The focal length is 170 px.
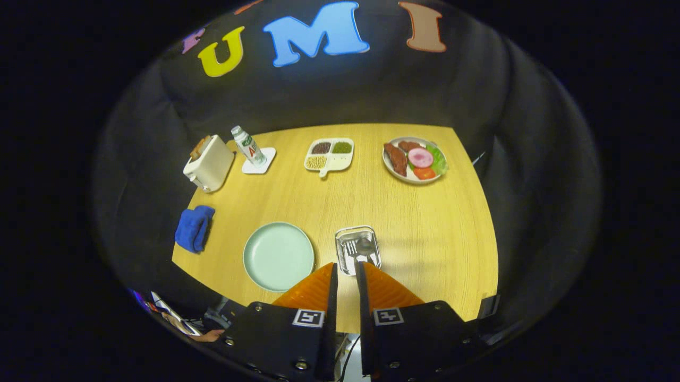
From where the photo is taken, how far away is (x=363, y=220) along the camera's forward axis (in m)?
0.424

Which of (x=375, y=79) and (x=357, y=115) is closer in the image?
(x=375, y=79)

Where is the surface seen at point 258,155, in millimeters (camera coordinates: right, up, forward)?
(-324, 185, 580)

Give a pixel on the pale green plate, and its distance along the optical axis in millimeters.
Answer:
[279, 256], 395 millimeters

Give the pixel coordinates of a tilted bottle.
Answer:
(248,146)

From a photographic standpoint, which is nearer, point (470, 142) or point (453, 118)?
point (453, 118)

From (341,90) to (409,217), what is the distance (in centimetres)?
57.1

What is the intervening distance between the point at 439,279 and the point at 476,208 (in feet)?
0.791

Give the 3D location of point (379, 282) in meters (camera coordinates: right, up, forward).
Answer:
(0.022, -0.063, 0.099)

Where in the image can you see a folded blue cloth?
(194,228)

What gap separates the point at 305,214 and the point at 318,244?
107 mm

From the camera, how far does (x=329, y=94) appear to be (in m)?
0.566

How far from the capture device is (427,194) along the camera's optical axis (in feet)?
1.418

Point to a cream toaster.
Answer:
[209,163]

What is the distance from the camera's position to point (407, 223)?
0.397 meters

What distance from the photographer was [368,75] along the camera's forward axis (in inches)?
18.59

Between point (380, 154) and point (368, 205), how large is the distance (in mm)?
225

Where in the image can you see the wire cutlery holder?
(357,249)

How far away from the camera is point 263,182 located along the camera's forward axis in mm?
567

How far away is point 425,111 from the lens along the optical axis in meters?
0.566

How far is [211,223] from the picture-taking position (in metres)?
0.498

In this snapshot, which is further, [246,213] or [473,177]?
[246,213]
